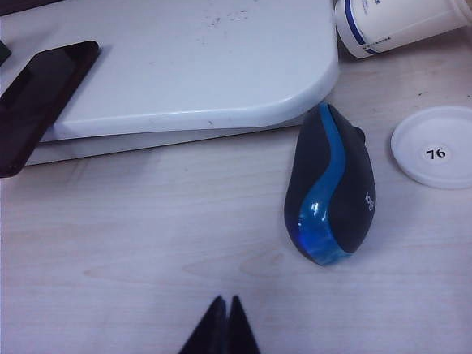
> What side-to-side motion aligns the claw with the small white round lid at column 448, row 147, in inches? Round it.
5 inches right
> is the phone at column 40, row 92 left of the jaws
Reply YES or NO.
YES
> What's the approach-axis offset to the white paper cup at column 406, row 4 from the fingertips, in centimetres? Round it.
~22 centimetres
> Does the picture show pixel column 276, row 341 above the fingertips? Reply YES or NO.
NO
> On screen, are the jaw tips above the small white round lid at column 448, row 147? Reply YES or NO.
NO
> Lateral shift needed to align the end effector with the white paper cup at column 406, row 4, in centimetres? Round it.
10 centimetres right
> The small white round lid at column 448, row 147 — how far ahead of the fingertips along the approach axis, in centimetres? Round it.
~15 centimetres
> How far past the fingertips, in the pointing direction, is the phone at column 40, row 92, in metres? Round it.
~0.23 metres
